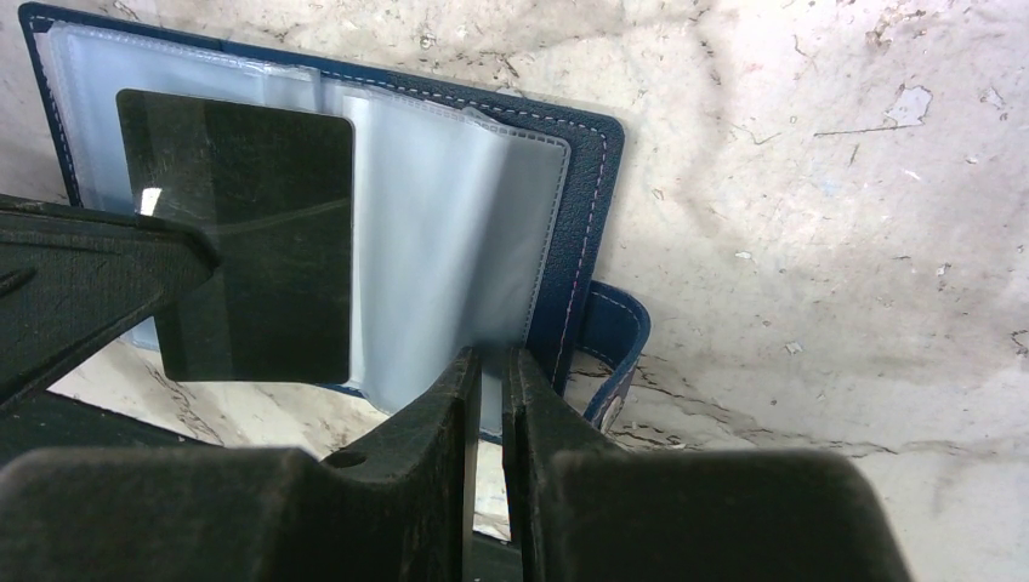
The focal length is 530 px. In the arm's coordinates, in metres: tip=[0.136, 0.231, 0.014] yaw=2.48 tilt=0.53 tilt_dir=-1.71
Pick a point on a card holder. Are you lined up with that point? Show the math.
Card holder: at (487, 166)
Going straight down, the gripper lands at: (500, 349)
Offset right in the picture ≈ 0.000 m
Offset up in the picture ≈ 0.055 m
Picture right, in the arm's axes = (cos(yaw), sin(yaw)) = (cos(2.48), sin(2.48)) = (-0.789, 0.614)
Picture up, in the arm's axes = (-sin(yaw), cos(yaw)) = (-0.614, -0.789)
Move = offset right × picture right + offset up × picture up = 0.000 × (-0.789, 0.614) + 0.055 × (-0.614, -0.789) = (-0.034, -0.043) m
New position = tip + move = (0.136, 0.231) + (-0.034, -0.043) = (0.102, 0.188) m
Length of the move = √((-0.034)² + (-0.043)²) = 0.055 m
Lined up (within 0.02 m)? 0.055 ≥ 0.02, so no
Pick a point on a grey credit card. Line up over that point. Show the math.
Grey credit card: at (240, 169)
Going straight down, the gripper lands at: (500, 349)
Offset right in the picture ≈ -0.062 m
Offset up in the picture ≈ 0.053 m
Picture right, in the arm's axes = (cos(yaw), sin(yaw)) = (cos(2.48), sin(2.48)) = (-0.789, 0.614)
Picture up, in the arm's axes = (-sin(yaw), cos(yaw)) = (-0.614, -0.789)
Move = offset right × picture right + offset up × picture up = -0.062 × (-0.789, 0.614) + 0.053 × (-0.614, -0.789) = (0.016, -0.080) m
New position = tip + move = (0.136, 0.231) + (0.016, -0.080) = (0.152, 0.151) m
Length of the move = √(0.016² + (-0.080)²) = 0.082 m
Lined up before the move (within 0.02 m)? 0.082 ≥ 0.02, so no
